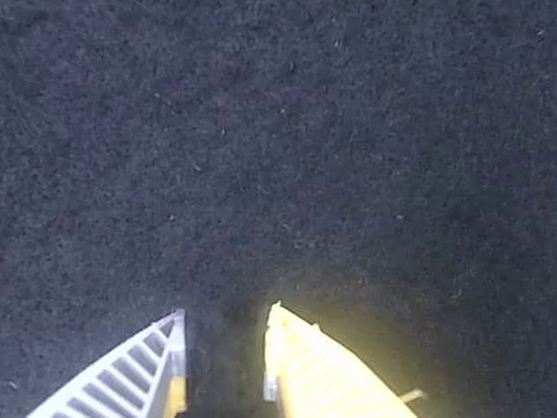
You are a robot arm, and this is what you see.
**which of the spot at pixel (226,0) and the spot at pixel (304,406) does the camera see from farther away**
spot at pixel (226,0)

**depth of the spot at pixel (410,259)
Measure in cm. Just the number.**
15.6

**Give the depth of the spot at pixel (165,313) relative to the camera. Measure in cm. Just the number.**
14.1

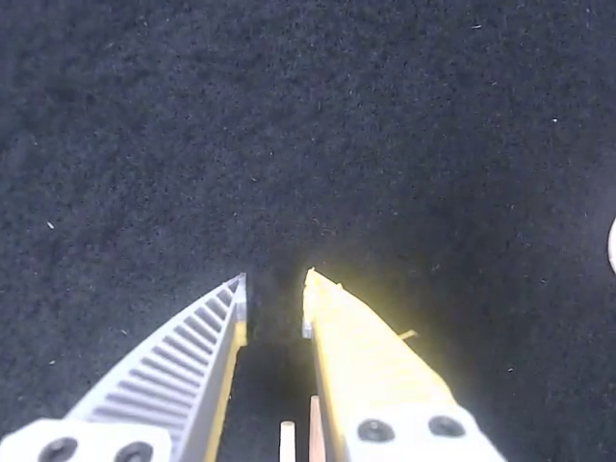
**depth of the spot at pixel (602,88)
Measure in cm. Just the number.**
17.4

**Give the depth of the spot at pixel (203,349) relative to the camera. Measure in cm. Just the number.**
9.7

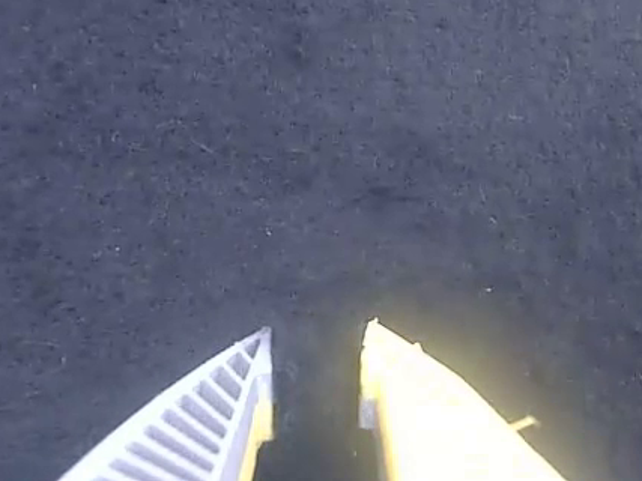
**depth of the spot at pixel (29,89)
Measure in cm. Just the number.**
15.2

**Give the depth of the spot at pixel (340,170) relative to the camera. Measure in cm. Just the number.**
17.0

